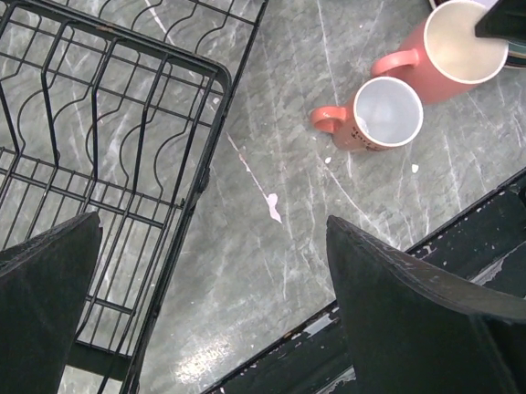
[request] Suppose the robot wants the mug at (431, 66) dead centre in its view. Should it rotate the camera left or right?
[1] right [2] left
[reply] [1]
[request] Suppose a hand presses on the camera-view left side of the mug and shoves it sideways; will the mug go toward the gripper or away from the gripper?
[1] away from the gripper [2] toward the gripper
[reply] [1]
